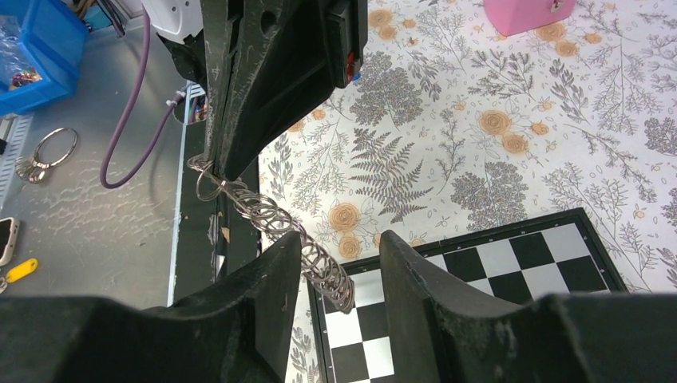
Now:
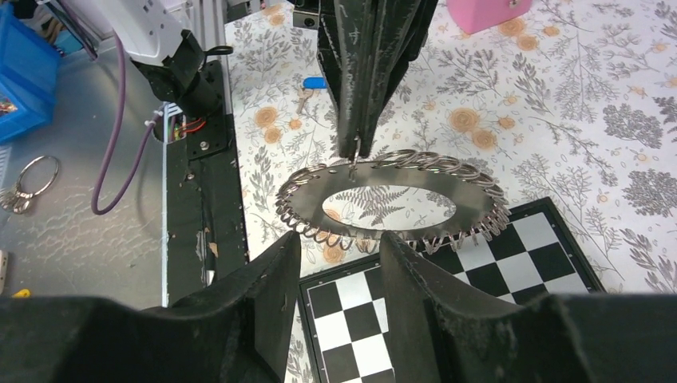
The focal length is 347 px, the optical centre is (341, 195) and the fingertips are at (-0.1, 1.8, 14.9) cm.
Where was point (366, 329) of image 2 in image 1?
[378, 328]
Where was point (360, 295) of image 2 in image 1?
[374, 293]
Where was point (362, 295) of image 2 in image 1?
[376, 293]
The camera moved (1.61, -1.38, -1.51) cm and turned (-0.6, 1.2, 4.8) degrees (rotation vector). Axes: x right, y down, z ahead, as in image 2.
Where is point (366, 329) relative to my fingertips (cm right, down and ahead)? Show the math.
In image 1: (378, 328)
Lens distortion: small, but there's too little parallax to triangulate reliably
Depth ~ 38.2 cm
Right of the camera = (x - centre x) * depth / focal length = (366 - 341) * 38.2 / 347 = 2.8 cm
Down from the camera = (y - centre y) * depth / focal length = (329 - 195) * 38.2 / 347 = 14.8 cm
From the fingertips = (right, down, depth) - fingertips = (2.8, 14.8, 38.2) - (-0.1, 1.8, 14.9) = (2.9, 13.0, 23.3) cm
Is that point where the fingertips would close? no
